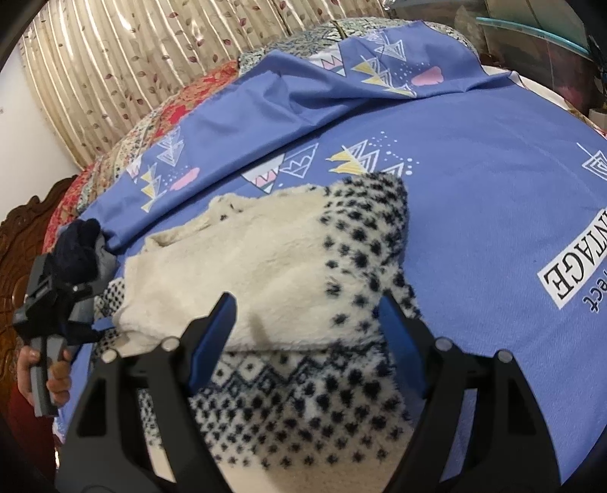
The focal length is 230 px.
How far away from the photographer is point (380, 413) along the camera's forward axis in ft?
0.31

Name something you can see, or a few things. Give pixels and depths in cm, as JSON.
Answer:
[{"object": "blue bedsheet", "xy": [474, 190], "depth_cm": 18.3}]

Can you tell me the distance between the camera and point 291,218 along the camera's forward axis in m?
0.18

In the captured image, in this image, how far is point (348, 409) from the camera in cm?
10.4

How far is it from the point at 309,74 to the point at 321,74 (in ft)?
0.08

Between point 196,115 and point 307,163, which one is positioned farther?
point 196,115

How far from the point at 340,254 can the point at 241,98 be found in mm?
422

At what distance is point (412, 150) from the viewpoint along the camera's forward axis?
25.9cm

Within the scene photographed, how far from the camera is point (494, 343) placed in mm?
103

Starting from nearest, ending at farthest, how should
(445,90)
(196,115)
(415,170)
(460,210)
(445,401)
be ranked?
(445,401) < (460,210) < (415,170) < (445,90) < (196,115)

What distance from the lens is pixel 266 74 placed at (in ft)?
1.25

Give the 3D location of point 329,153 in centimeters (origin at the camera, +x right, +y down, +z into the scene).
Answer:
(3.4, -13.1, 33.3)

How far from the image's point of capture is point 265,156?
41.5 centimetres

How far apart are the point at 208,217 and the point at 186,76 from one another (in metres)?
1.05

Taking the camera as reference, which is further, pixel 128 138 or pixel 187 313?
pixel 128 138

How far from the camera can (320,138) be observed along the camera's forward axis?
0.38m

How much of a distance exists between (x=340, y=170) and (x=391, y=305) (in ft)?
0.74

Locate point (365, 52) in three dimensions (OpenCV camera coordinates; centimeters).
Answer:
(11.7, -37.5, 34.4)
